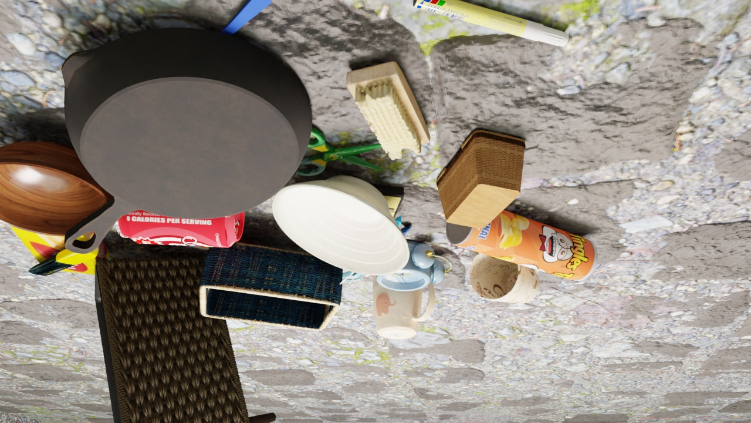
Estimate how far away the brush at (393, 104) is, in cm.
52.1
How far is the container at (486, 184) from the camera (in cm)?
60.1
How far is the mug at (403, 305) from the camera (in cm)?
87.7
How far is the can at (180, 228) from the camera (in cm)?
67.7
